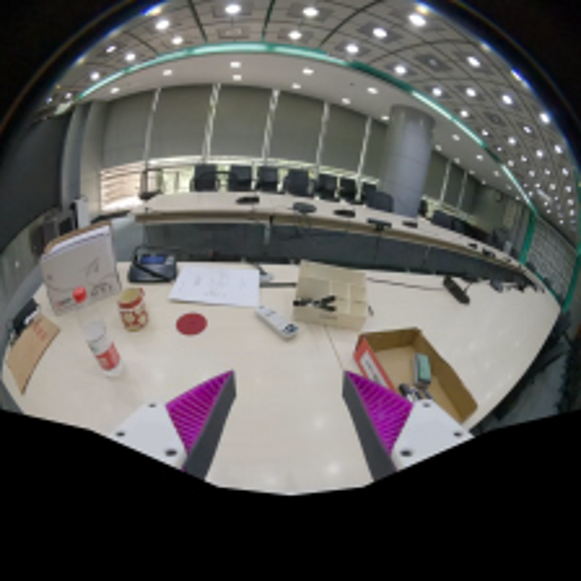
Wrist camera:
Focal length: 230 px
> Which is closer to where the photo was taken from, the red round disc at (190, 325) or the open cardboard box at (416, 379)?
the open cardboard box
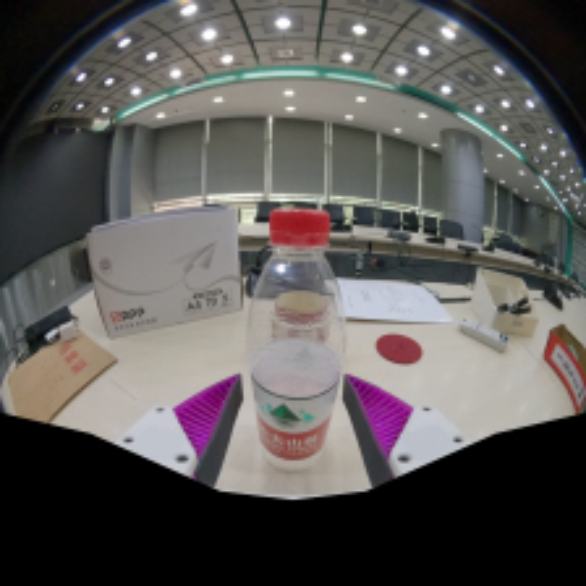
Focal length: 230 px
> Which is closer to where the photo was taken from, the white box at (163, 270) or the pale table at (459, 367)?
the pale table
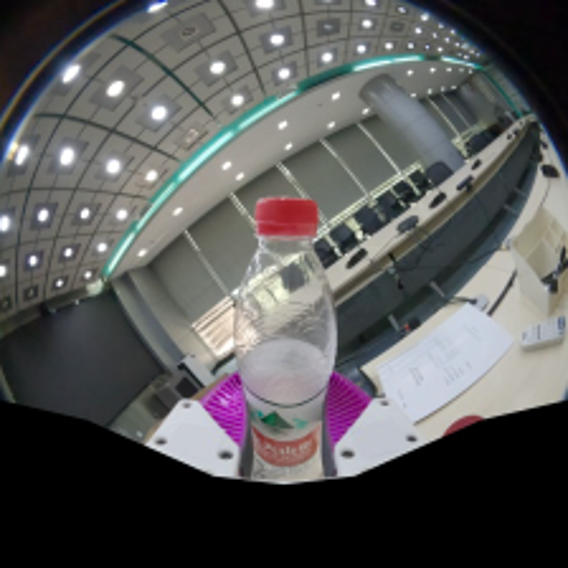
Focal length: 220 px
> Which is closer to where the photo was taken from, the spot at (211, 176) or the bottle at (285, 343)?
the bottle at (285, 343)
